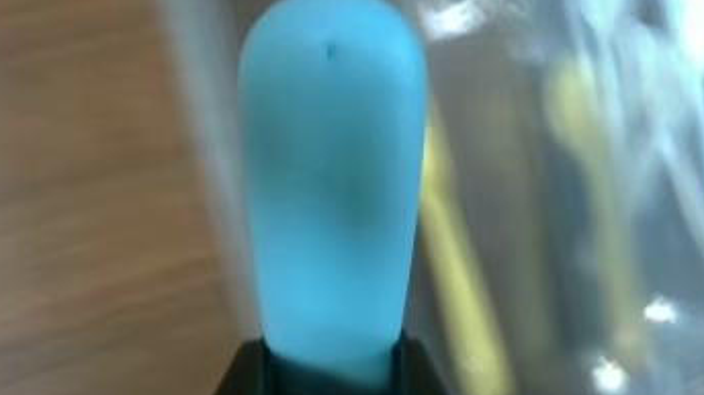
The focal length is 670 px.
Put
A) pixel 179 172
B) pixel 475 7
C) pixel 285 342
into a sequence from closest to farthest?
pixel 285 342 < pixel 179 172 < pixel 475 7

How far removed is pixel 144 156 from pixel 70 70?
4.4 centimetres

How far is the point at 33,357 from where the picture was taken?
25.6 cm

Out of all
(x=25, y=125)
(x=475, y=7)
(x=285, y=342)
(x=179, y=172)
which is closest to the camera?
(x=285, y=342)

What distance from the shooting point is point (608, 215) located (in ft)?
1.143

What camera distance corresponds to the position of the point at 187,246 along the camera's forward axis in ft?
0.900

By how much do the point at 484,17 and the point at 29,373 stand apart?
250 millimetres

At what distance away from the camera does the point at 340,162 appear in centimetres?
6.9

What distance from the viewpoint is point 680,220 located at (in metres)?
0.364

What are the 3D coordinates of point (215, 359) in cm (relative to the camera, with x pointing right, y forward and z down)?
(-5.7, 28.1, 6.7)

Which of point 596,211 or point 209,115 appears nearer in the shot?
point 209,115

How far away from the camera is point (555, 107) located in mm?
333

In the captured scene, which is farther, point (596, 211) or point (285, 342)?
point (596, 211)

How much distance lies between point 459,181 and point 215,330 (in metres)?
0.130

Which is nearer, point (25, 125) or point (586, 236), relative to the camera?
point (25, 125)

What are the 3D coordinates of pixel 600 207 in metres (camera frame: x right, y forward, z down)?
(0.128, 0.347, 0.005)

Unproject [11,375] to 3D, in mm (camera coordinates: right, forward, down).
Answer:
(-129, 254, 67)

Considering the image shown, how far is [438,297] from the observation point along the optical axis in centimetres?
31.5

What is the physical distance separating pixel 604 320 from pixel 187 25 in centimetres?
25.4

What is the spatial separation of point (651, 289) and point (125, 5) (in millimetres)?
299

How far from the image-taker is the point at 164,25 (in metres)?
0.265

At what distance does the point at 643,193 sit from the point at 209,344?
233 mm

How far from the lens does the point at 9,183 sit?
0.249 metres
